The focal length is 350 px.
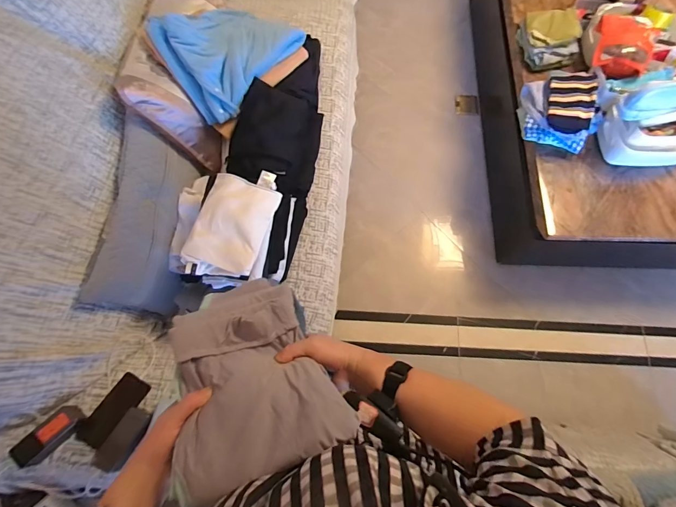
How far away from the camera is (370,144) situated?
1657 millimetres

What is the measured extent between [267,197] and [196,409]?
1.954 feet

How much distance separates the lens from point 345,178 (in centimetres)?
146.4

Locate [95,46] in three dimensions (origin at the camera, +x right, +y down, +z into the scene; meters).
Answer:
(-0.713, -0.609, 1.062)

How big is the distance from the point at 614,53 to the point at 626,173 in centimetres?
41.3

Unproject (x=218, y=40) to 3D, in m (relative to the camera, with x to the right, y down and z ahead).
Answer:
(-0.373, -0.668, 1.117)

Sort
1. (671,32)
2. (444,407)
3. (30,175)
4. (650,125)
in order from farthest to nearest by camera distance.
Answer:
(671,32) > (650,125) > (30,175) > (444,407)

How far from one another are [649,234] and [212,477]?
4.850 ft

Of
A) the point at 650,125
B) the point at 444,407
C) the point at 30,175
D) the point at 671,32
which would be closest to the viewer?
the point at 444,407

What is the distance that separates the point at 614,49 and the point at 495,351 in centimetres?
118.1

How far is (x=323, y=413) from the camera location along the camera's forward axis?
15.79 inches

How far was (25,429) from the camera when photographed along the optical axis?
810 mm

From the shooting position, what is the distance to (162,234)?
1009 millimetres

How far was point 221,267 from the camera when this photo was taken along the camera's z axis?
2.834 feet

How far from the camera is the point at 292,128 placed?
1107mm

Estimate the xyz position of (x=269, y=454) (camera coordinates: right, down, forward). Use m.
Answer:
(-0.077, 0.229, 0.395)

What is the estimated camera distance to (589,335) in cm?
147.3

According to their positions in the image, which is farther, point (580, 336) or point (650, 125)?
point (580, 336)

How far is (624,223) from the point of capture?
115.9 centimetres

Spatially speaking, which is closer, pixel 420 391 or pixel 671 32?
pixel 420 391

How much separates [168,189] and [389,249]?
913mm

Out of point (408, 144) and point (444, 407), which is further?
point (408, 144)

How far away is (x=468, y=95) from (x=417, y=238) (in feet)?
2.824
